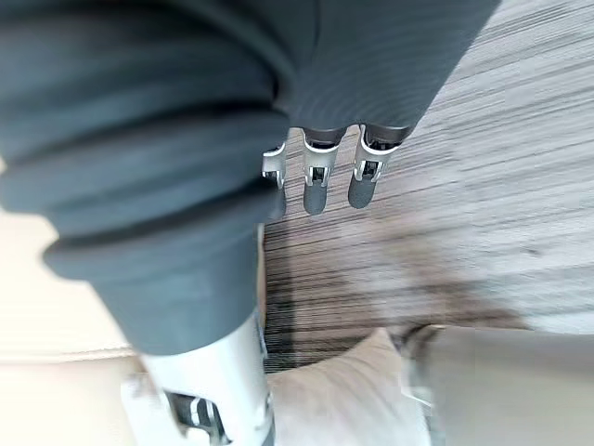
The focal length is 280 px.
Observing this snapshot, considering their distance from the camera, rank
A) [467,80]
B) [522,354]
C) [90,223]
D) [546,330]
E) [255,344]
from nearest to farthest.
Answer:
[90,223], [255,344], [522,354], [546,330], [467,80]

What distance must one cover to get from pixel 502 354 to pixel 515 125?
0.392m

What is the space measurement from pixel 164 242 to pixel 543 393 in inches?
10.88

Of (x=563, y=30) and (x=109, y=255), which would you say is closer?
(x=109, y=255)

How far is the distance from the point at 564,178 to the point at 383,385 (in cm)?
39.7

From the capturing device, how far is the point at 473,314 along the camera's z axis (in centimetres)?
42.1

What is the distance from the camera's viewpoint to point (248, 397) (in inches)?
2.87

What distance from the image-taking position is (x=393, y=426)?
32.9 cm

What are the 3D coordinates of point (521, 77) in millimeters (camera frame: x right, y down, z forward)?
(386, -263, 464)

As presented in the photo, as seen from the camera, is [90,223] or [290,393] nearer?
[90,223]

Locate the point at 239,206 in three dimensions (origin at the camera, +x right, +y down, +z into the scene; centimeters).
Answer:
(-1.0, -0.6, 5.8)

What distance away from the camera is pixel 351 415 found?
308 millimetres

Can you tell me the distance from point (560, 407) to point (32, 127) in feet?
0.981

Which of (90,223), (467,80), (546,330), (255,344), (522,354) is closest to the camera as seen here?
(90,223)

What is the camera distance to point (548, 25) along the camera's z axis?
464 millimetres

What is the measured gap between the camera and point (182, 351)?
64 mm

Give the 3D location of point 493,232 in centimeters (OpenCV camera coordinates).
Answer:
(31.2, -0.4, 43.3)

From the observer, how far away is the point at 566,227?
0.397 meters

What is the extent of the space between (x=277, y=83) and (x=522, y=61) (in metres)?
0.626

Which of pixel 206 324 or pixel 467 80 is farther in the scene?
pixel 467 80

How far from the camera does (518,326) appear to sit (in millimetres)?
398

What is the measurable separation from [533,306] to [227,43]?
514 millimetres

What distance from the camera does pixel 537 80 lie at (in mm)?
453
